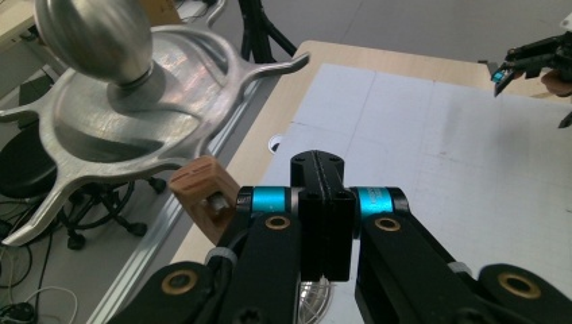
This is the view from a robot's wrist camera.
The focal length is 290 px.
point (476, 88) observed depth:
601 millimeters
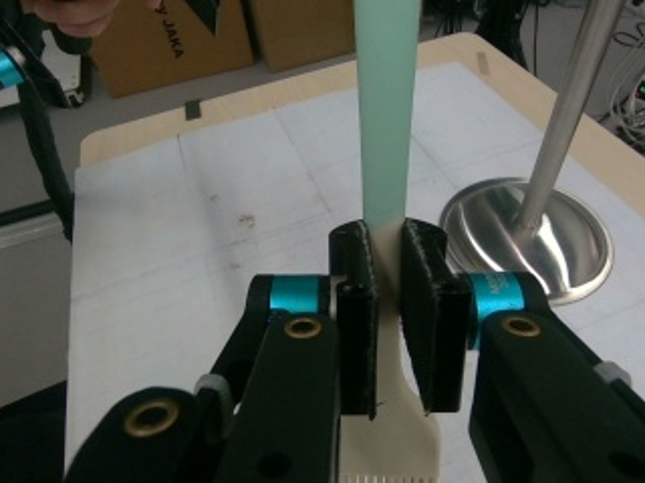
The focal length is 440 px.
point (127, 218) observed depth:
453 millimeters
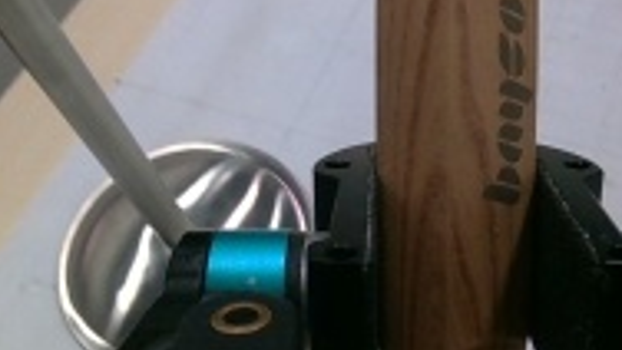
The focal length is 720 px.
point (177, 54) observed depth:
501 millimeters
